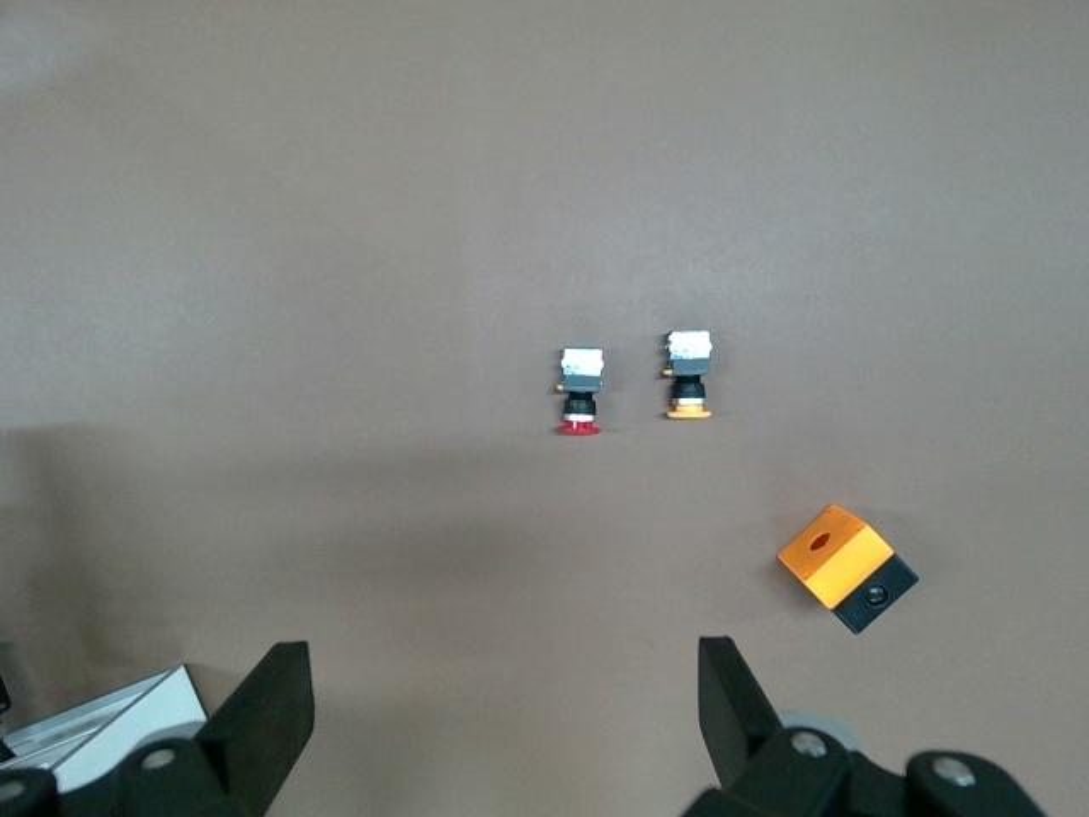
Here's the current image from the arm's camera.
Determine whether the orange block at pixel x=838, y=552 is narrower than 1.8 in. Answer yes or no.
no

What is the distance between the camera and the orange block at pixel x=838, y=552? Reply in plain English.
Relative to the camera, the orange block at pixel x=838, y=552 sits at a depth of 0.538 m.

